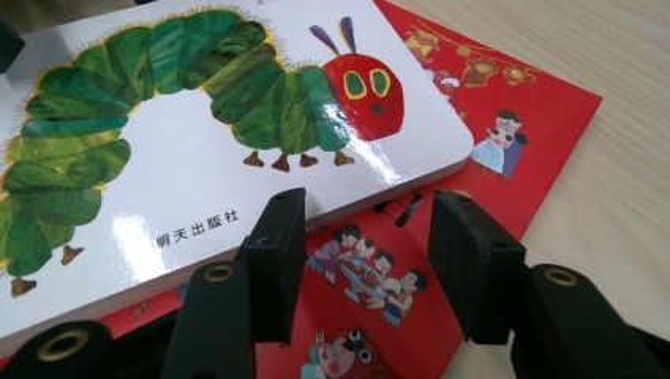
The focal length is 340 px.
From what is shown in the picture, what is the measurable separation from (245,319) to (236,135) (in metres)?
0.068

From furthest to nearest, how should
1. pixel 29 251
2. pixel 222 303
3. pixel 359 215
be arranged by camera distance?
pixel 359 215 > pixel 29 251 > pixel 222 303

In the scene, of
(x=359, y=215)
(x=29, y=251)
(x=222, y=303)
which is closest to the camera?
(x=222, y=303)

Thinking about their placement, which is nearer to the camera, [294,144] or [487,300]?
[487,300]

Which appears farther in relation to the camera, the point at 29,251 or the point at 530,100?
the point at 530,100

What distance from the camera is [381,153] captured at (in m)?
0.104

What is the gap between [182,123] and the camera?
0.109m

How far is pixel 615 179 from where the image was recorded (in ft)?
0.442

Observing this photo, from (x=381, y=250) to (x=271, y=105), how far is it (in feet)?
0.200

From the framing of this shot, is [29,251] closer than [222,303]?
No

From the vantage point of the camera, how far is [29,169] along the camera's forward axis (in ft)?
0.326

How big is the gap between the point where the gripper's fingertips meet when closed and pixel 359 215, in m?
0.008

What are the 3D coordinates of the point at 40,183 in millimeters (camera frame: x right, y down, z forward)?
(-84, -1, 97)

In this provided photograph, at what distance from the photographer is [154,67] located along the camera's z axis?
4.94 inches

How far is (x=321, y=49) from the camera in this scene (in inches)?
5.25

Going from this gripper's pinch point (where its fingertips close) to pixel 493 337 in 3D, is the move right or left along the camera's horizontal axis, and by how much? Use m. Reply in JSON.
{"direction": "right", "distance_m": 0.023}

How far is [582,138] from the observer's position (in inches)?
5.65

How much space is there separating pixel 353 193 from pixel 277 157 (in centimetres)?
2.5

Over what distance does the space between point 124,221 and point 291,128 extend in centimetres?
5.4

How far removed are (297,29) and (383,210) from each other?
0.271 ft

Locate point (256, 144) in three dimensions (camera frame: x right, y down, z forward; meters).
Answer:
(-0.024, -0.014, 0.104)

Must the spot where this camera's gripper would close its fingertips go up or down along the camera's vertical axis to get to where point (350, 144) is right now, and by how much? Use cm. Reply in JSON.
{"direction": "up", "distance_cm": 2.0}

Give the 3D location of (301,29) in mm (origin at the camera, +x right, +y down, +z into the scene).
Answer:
(-14, -66, 141)

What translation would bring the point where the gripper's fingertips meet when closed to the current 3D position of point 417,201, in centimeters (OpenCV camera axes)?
(1.9, -0.2, 0.1)

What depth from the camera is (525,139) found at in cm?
13.2

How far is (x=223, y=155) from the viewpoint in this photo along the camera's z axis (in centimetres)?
10.2

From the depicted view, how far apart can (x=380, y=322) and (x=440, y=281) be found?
28 mm
